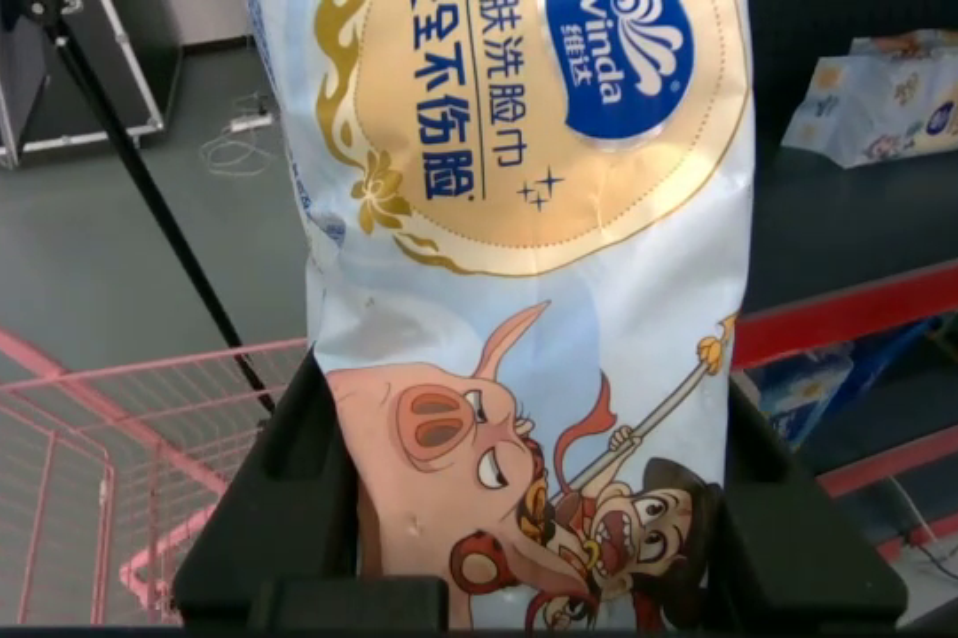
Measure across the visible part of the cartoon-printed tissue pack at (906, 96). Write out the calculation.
Real size ≈ 11.6 cm
Edge pixels: (898, 35), (914, 155)
Apparent size = sqrt((914 - 898)^2 + (155 - 35)^2) = 121 px
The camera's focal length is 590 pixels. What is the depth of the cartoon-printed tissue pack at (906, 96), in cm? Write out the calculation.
Distance = focal length * real size / apparent size = 590 * 11.6 / 121 = 56.6 cm
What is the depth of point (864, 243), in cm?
50.7
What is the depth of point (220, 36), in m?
2.872
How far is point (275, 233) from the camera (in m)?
2.018
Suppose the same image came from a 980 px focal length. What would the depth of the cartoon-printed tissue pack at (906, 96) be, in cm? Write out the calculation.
Distance = focal length * real size / apparent size = 980 * 11.6 / 121 = 94.0 cm
